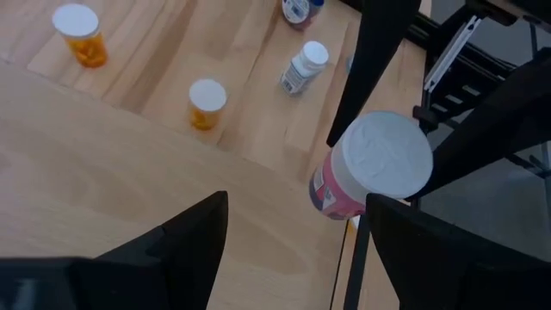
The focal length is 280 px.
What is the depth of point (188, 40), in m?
0.436
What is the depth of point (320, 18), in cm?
54.6
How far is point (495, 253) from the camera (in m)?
0.061
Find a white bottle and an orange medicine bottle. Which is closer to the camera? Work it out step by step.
White bottle: at (308, 63), depth ≈ 39.8 cm
Orange medicine bottle: at (75, 20), depth ≈ 31.8 cm
Compare the depths: 31.8 < 39.8
Answer: orange medicine bottle
